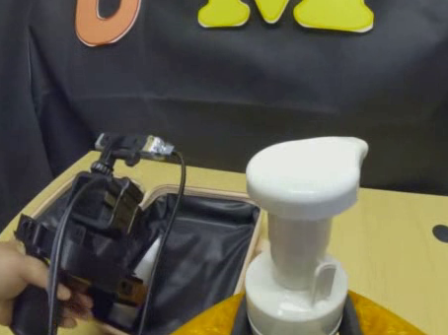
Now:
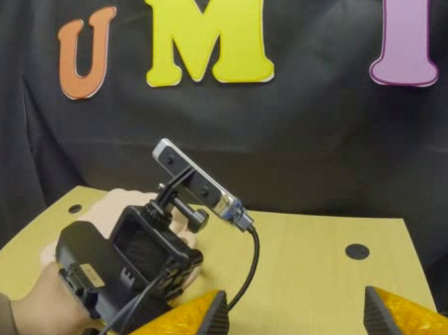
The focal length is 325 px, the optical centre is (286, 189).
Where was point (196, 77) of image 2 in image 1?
[270, 18]
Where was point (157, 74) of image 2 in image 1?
[214, 12]
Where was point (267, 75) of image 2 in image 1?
[365, 25]
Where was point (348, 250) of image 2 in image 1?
[435, 232]
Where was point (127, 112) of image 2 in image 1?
[166, 60]
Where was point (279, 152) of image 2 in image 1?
[362, 117]
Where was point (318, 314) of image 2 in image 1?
[425, 306]
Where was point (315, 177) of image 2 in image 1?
[395, 149]
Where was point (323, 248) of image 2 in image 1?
[410, 229]
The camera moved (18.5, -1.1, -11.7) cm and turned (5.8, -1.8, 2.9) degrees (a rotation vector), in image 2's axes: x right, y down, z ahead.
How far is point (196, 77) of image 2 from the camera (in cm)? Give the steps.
In image 1: (270, 18)
Lens distortion: too large to triangulate
Depth ≈ 71.1 cm
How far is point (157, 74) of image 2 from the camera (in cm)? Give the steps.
In image 1: (214, 12)
Lens distortion: too large to triangulate
Depth ≈ 72.8 cm
